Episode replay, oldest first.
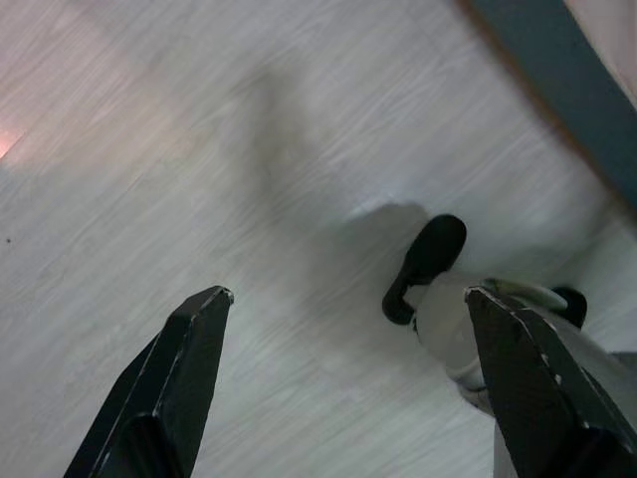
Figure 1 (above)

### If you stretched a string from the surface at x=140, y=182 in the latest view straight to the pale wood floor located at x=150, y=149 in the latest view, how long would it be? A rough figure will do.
55 mm

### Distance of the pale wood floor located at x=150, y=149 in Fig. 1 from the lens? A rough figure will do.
639 mm

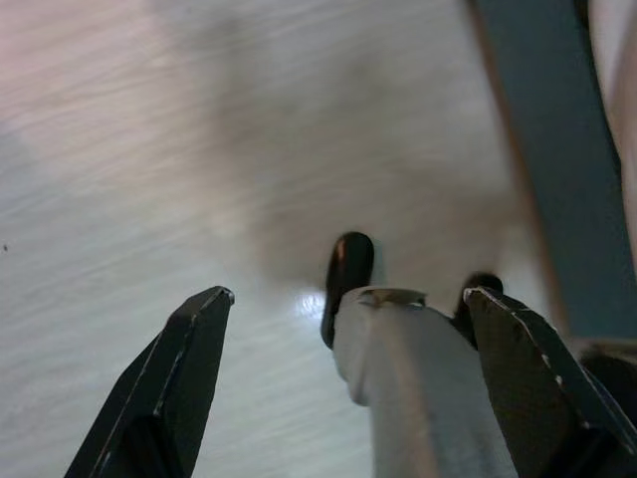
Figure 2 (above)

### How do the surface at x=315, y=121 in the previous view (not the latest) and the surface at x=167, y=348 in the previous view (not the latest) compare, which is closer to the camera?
the surface at x=167, y=348 in the previous view (not the latest)

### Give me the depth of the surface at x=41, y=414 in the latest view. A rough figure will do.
634 mm

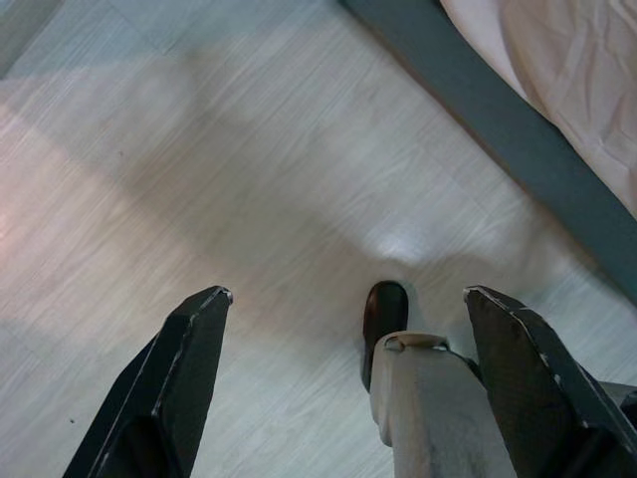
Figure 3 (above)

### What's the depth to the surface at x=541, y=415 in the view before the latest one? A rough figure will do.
75 mm

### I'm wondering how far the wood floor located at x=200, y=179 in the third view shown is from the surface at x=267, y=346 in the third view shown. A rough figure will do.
285 mm

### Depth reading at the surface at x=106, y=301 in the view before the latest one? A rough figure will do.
614 mm

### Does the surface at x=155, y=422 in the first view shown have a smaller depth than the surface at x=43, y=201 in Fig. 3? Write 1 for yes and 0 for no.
1

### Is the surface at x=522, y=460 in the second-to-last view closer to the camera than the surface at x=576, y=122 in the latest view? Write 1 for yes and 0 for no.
1

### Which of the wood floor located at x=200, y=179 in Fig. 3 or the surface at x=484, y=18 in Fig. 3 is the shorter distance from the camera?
the surface at x=484, y=18 in Fig. 3

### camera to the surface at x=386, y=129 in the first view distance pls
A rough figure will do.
617 mm

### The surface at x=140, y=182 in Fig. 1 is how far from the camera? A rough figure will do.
644 mm

